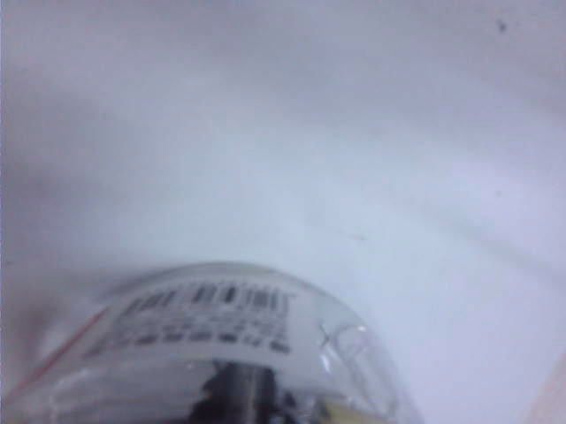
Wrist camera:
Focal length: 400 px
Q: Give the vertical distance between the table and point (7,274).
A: 0.0 cm
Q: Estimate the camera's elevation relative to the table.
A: 9.8 cm
